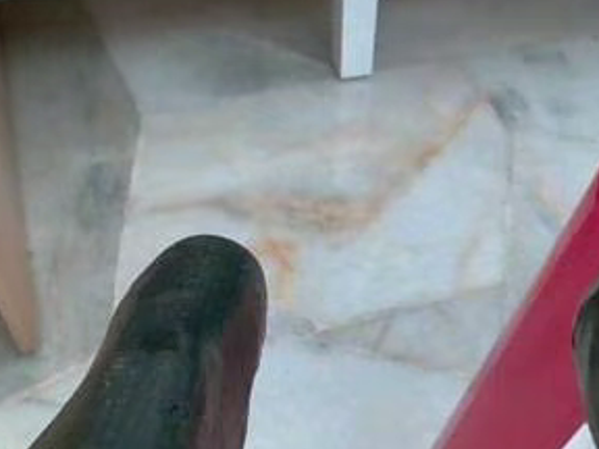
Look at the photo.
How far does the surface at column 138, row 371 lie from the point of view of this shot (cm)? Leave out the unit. 7.2
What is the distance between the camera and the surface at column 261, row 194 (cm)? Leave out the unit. 85.5
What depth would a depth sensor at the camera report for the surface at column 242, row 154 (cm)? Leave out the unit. 89.0
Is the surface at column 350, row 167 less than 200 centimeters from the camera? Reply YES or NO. YES.
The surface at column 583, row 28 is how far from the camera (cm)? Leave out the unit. 103.9
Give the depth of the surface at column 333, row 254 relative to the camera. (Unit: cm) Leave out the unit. 80.4
